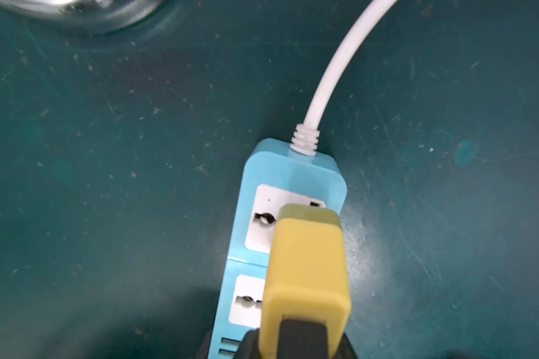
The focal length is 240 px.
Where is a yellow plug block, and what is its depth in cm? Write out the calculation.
Pixel: (307, 277)
Edges: (265, 285), (349, 293)
Span in pixels = √((349 − 265)² + (293 − 285)²) = 84 px
Real span ≈ 2.6 cm
Distance = focal length × real span / span in pixels = 240 × 2.6 / 84 = 7.4 cm
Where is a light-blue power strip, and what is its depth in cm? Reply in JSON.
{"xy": [300, 176], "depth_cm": 11.8}
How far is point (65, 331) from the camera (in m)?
0.192
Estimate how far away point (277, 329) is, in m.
0.076
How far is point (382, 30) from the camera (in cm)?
12.1
